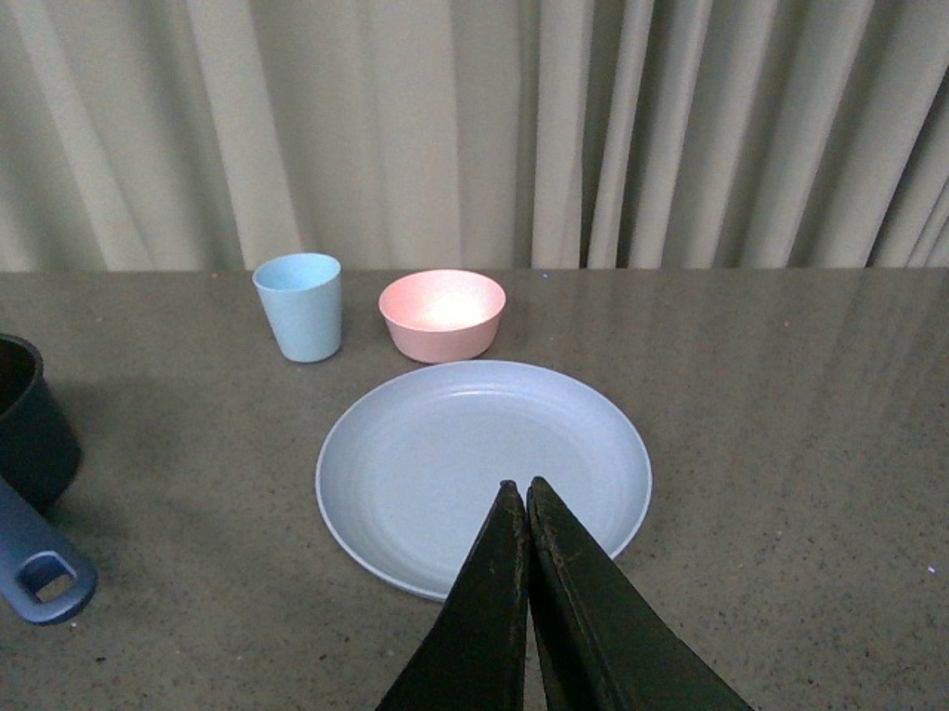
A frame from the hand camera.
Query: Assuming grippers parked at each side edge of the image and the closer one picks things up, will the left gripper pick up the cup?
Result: Yes
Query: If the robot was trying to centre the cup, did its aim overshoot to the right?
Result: Yes
